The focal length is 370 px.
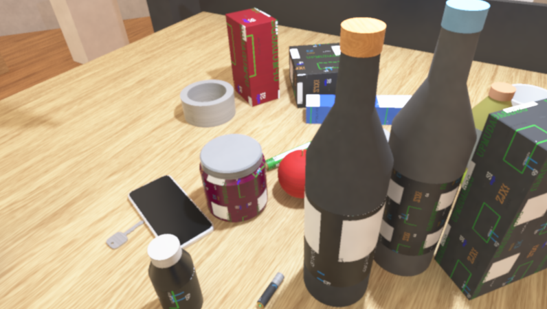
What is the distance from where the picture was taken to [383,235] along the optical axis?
417 millimetres

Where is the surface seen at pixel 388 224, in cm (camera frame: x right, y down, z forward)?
(12.5, 7.7, 40.2)

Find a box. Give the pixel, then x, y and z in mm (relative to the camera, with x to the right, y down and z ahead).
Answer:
(254, 55), at (-35, -186, 687)

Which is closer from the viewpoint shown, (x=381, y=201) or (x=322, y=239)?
(x=381, y=201)

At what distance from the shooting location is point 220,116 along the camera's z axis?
0.69 meters

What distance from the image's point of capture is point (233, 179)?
0.46 meters

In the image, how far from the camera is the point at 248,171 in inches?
18.17

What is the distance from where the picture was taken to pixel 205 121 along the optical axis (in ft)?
2.26

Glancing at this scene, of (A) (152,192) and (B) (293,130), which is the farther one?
(B) (293,130)

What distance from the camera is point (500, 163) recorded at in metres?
0.32

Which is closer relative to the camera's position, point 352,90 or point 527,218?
point 352,90

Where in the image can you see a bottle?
(431,146)

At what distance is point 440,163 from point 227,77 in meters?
0.62

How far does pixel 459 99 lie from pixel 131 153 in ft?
1.73

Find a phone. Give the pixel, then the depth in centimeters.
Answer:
(170, 211), 52.2 centimeters

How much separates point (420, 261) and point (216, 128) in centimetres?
42.7

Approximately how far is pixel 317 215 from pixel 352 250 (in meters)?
0.05

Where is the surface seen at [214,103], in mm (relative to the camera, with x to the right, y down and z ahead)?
(-108, -94, 673)

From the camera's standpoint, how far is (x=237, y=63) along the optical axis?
73.9cm

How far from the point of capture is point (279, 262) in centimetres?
45.8
